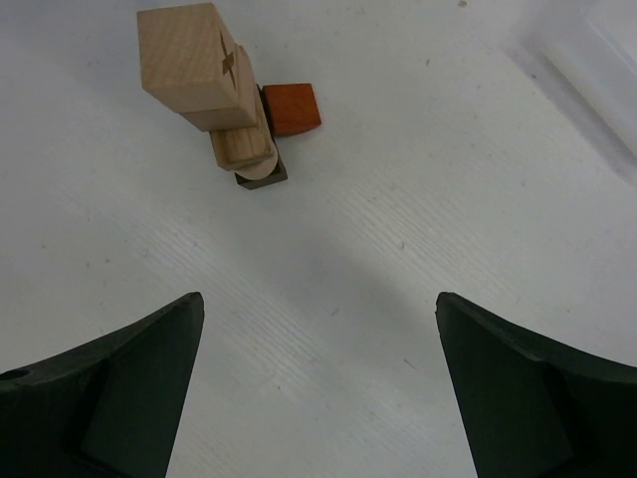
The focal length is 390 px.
If this image were projected onto a thin screen and watched from behind the screen, would the orange-brown block seen at (x=292, y=109) appear to the left or right of the light tan cube seen at (x=189, y=60)?
Answer: left
Is the claim 'the orange-brown block seen at (x=292, y=109) is nearer the camera than the light tan cube seen at (x=189, y=60)' false?
Answer: yes
If a lamp at the camera lit two equally pale objects, which would get more light, the light tan cube seen at (x=189, y=60) or the orange-brown block seen at (x=292, y=109)?
Answer: the light tan cube
If the camera were centred on the orange-brown block seen at (x=292, y=109) and should pan to centre the light tan cube seen at (x=189, y=60), which pan direction would be an error, left or right?
Answer: right
